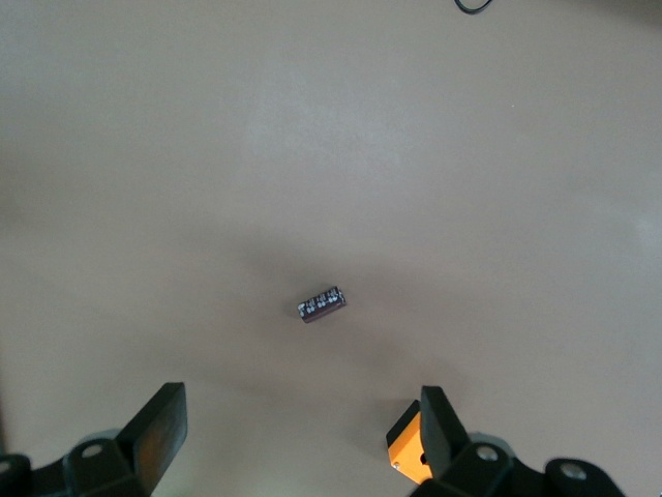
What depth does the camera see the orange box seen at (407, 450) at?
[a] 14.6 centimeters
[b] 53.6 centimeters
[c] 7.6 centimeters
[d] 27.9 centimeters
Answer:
[b] 53.6 centimeters
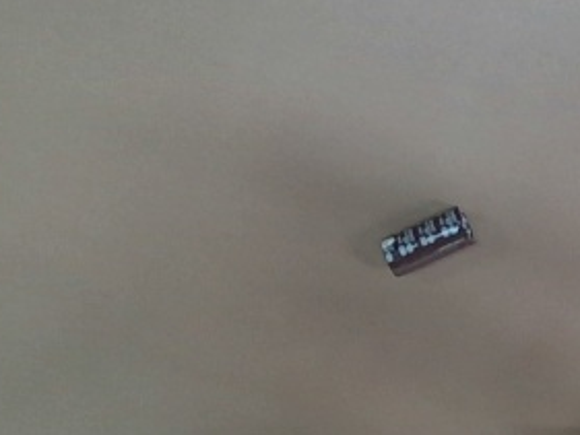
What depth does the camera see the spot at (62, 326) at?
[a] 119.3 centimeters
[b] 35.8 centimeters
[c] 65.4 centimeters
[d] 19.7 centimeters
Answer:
[c] 65.4 centimeters
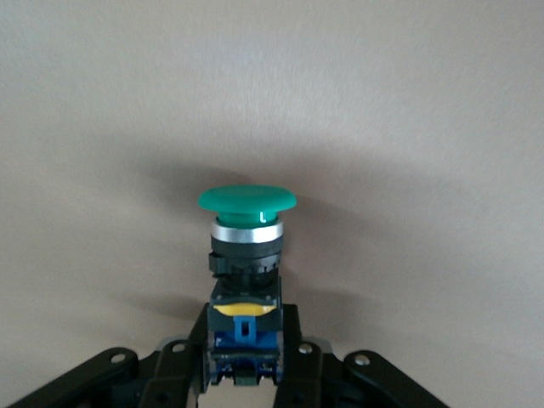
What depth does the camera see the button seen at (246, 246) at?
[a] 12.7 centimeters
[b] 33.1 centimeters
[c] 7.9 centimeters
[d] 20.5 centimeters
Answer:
[a] 12.7 centimeters
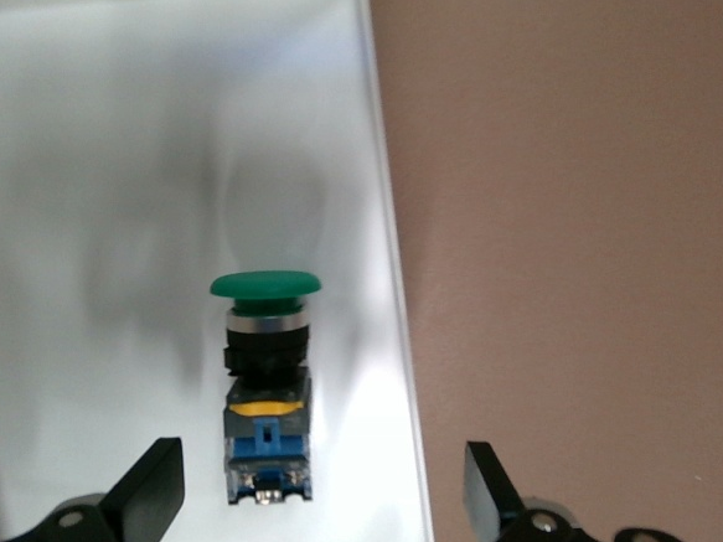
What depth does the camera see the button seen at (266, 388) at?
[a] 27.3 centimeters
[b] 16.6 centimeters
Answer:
[b] 16.6 centimeters
